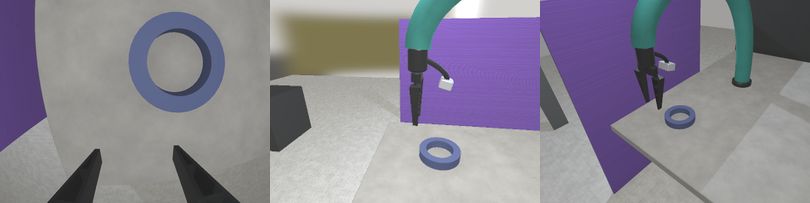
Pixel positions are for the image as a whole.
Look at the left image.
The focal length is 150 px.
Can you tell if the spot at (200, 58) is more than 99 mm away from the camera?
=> yep
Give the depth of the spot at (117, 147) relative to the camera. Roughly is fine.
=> roughly 21 cm
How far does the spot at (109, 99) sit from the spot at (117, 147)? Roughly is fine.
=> roughly 7 cm
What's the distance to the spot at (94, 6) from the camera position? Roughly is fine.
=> roughly 16 cm
